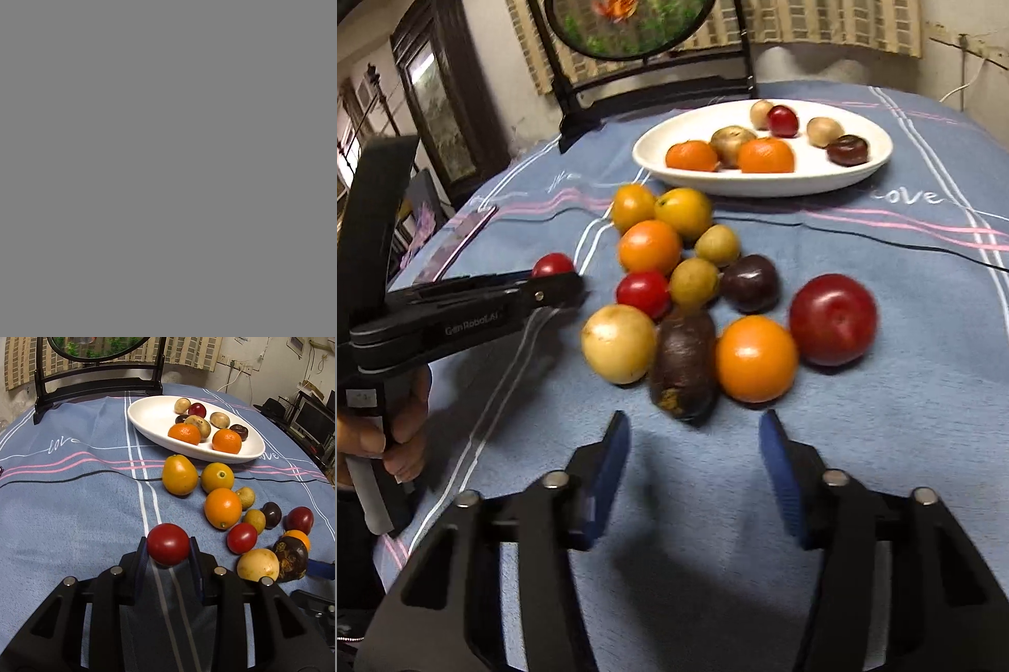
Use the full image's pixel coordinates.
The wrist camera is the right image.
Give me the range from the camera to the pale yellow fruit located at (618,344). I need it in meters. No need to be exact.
About 0.14 m.
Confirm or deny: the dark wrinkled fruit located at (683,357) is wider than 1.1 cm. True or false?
True.
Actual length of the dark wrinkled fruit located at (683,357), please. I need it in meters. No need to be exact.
About 0.04 m.
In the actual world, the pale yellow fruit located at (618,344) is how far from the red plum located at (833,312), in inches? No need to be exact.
About 4 in.
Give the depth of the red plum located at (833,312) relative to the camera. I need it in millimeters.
About 117 mm.
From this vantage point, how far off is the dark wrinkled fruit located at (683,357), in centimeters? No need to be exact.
About 12 cm.
